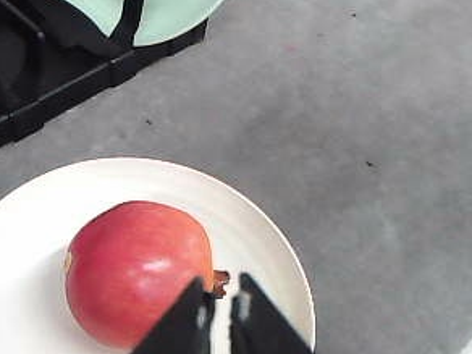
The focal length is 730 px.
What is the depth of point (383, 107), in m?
0.60
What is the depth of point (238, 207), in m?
0.47
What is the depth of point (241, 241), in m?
0.46
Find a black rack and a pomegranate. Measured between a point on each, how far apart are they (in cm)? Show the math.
Black rack: at (0, 42), depth ≈ 54.4 cm
Pomegranate: at (130, 261), depth ≈ 37.0 cm
Difference in the image plane ≈ 17.4 cm
Depth difference = 54.4 - 37.0 = 17.4 cm
Distance = √(difference in the image plane² + depth difference²) = √(17.4² + 17.4²) = 24.6 cm
